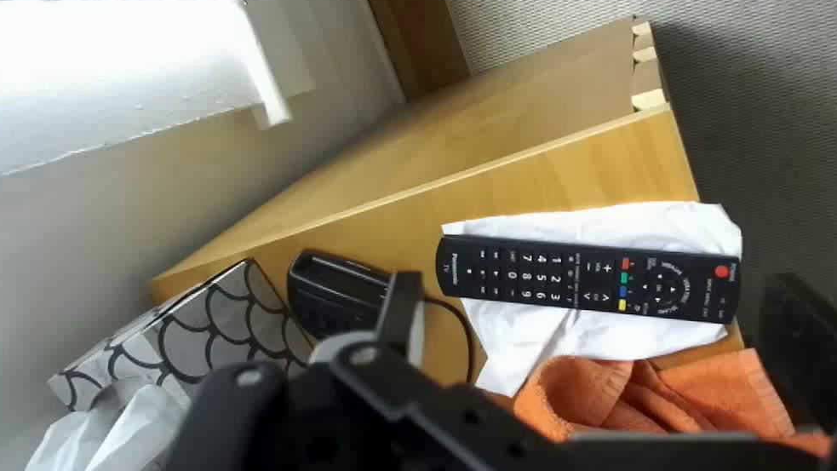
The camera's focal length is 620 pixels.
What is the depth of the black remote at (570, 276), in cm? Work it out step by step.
Physical size ~ 21.2 cm
Endpoints: (436, 265), (739, 290)
Apparent size = sqrt((739 - 436)**2 + (290 - 265)**2) = 304 px
Depth = focal length * physical size / apparent size = 620 * 21.2 / 304 = 43.2 cm
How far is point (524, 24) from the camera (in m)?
1.198
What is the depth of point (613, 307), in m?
0.447
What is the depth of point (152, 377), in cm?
44.7
